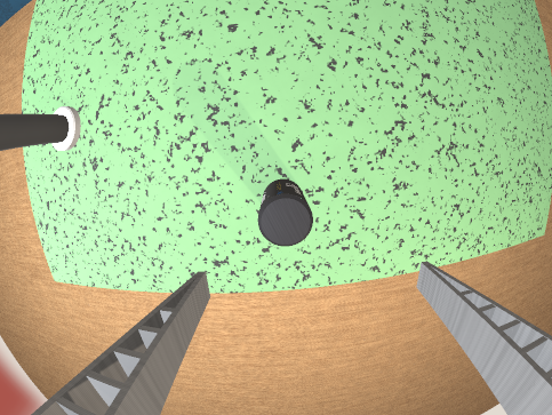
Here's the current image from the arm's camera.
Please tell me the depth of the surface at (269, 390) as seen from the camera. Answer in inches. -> It's roughly 65.6 in from the lens.
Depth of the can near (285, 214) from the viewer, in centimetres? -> It's roughly 29.3 cm from the lens.
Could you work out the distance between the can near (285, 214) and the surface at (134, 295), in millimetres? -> They're about 1588 mm apart.
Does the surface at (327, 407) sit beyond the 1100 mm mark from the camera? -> yes
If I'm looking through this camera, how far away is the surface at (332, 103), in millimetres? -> Estimated at 372 mm.
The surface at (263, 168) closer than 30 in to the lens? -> yes
